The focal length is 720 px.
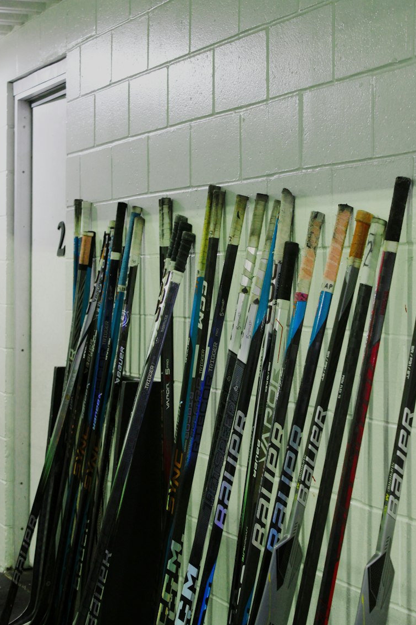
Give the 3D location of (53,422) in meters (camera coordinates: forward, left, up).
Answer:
(2.82, 0.60, -0.43)

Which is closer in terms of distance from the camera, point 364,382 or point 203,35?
point 364,382

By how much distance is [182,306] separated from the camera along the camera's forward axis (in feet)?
7.73

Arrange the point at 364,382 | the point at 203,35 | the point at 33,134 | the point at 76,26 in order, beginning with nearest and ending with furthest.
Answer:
the point at 364,382 < the point at 203,35 < the point at 76,26 < the point at 33,134

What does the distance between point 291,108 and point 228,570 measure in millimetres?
1331

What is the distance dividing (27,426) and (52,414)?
2.55 feet

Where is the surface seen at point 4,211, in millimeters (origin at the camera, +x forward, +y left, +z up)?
(3582, 998, 495)

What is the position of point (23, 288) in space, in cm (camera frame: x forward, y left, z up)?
(358, 90, 12)

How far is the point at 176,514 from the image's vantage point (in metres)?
2.01

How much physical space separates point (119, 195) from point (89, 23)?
743mm

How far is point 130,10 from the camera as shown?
102 inches

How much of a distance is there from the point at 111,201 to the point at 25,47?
3.78 ft

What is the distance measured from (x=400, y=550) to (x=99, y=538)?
894 millimetres

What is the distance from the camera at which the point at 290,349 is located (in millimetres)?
1796

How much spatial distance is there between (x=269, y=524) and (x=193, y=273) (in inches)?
36.0

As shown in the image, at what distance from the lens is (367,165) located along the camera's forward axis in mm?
1706

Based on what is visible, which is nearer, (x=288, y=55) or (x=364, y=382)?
(x=364, y=382)

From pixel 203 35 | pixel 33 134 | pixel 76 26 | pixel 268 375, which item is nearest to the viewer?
pixel 268 375

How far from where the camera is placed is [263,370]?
6.24 feet

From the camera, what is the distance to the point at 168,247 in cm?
237

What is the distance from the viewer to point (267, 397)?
187 cm

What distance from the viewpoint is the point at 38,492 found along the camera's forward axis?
2.59 metres
